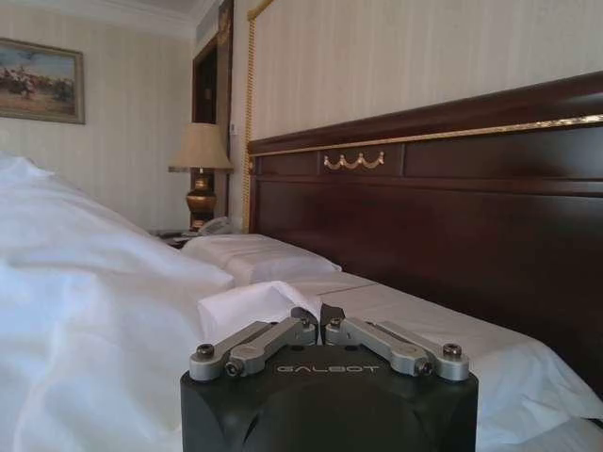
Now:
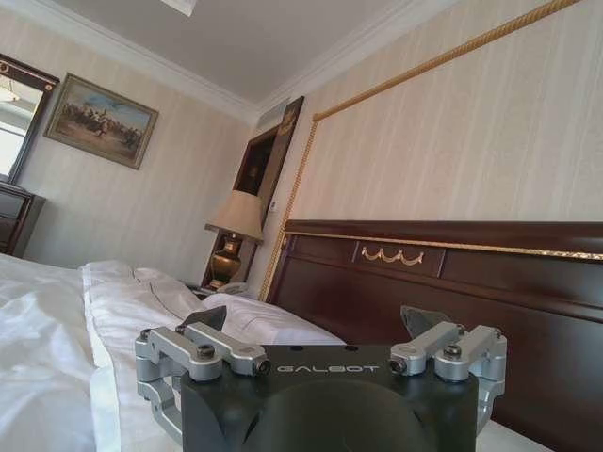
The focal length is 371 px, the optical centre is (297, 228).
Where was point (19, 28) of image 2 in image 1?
out of view
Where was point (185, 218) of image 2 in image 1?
[152, 163]
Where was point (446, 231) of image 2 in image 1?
[401, 123]
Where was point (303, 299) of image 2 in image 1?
[282, 222]
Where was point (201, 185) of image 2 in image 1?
[156, 122]
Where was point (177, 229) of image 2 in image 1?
[148, 175]
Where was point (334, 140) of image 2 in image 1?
[274, 40]
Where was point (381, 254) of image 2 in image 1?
[343, 161]
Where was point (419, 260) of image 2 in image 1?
[381, 160]
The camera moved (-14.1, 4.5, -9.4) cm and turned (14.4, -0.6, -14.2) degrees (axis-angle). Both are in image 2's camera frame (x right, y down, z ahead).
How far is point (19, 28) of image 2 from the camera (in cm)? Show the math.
In image 1: out of view, so can't triangulate
Depth by eye: about 310.8 cm
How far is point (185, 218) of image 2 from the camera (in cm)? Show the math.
In image 1: (152, 163)
Lens distortion: small
With the camera's turn undone = (152, 163) rotated by (-14.4, 0.6, 14.2) degrees = (168, 224)
Disparity in x = 168 - 185 = -17 px
Pixels from centre = 168 - 297 = -129 px
Depth = (focal length * move right - pixels from centre * move ahead) / disparity = (371 * (-14.1) - (-129) * (-9.4)) / (-17) = (-5231.1 - 1212.6) / (-17) = -6443.7 / (-17) = 379.0 cm
